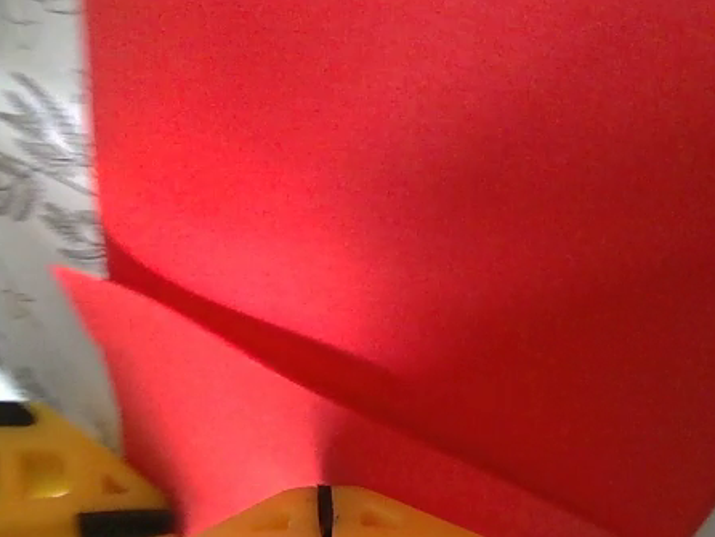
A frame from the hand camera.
Q: what depth is the spot at pixel (622,481) at
A: Depth: 0.074 metres.
Q: what depth is the spot at pixel (533,305) at
A: Depth: 0.073 metres.
Q: what depth is the spot at pixel (549,87) at
A: Depth: 0.064 metres.
Q: what depth is the spot at pixel (289,223) at
A: Depth: 0.089 metres.
Q: what depth is the spot at pixel (340,532) at
A: Depth: 0.074 metres.
Q: what depth is the spot at pixel (302,80) at
A: Depth: 0.079 metres.
Q: Looking at this photo, what's the depth of the spot at pixel (228,284)?
A: Around 0.101 metres.
